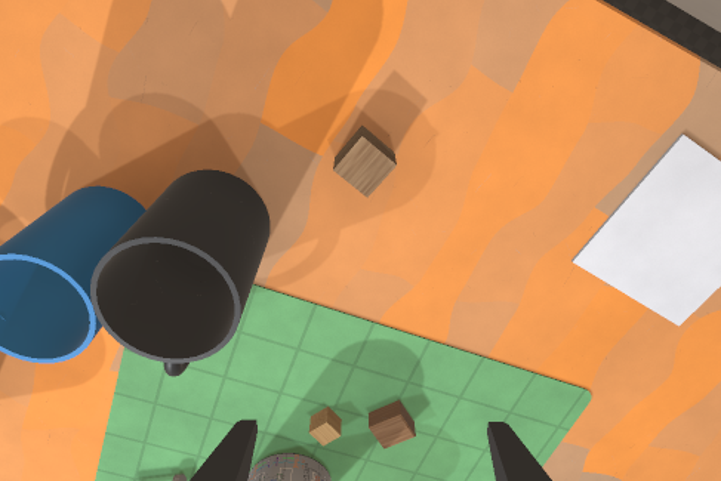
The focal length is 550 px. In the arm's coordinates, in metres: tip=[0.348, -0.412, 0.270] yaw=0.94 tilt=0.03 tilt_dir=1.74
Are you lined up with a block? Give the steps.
Block: at (364, 162)
Where the gripper would land: (366, 173)
Gap right in the picture ≈ 0.000 m
Gap up in the picture ≈ 0.007 m
Picture right, in the arm's axes = (cos(yaw), sin(yaw)) = (cos(0.94), sin(0.94)) = (0.590, 0.808)
Picture up, in the arm's axes = (-sin(yaw), cos(yaw)) = (-0.808, 0.590)
Move = gap right × picture right + gap up × picture up = 0.000 × (0.590, 0.808) + 0.007 × (-0.808, 0.590) = (-0.006, 0.004) m
Target = tip + move = (0.348, -0.412) + (-0.006, 0.004) = (0.342, -0.408) m
Distance to move = √((-0.006)² + 0.004²) = 0.007 m
Lined up (within 0.02 m)? 0.007 < 0.02, so yes
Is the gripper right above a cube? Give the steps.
Cube: at (324, 425)
Where the gripper would land: (366, 173)
Gap right in the picture ≈ -0.031 m
Gap up in the picture ≈ -0.211 m
Picture right, in the arm's axes = (cos(yaw), sin(yaw)) = (cos(0.94), sin(0.94)) = (0.590, 0.808)
Picture up, in the arm's axes = (-sin(yaw), cos(yaw)) = (-0.808, 0.590)
Move = gap right × picture right + gap up × picture up = -0.031 × (0.590, 0.808) + (-0.211) × (-0.808, 0.590) = (0.152, -0.150) m
Target = tip + move = (0.348, -0.412) + (0.152, -0.150) = (0.500, -0.562) m
Distance to move = √(0.152² + (-0.150)²) = 0.214 m
Lined up (within 0.02 m)? 0.214 ≥ 0.02, so no
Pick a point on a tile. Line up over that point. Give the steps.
Tile: at (681, 233)
Where the gripper would land: (366, 173)
Gap right in the picture ≈ 0.222 m
Gap up in the picture ≈ -0.051 m
Picture right, in the arm's axes = (cos(yaw), sin(yaw)) = (cos(0.94), sin(0.94)) = (0.590, 0.808)
Picture up, in the arm's axes = (-sin(yaw), cos(yaw)) = (-0.808, 0.590)
Move = gap right × picture right + gap up × picture up = 0.222 × (0.590, 0.808) + (-0.051) × (-0.808, 0.590) = (0.172, 0.149) m
Target = tip + move = (0.348, -0.412) + (0.172, 0.149) = (0.520, -0.263) m
Distance to move = √(0.172² + 0.149²) = 0.228 m
Lined up already (within 0.02 m)? 0.228 ≥ 0.02, so no
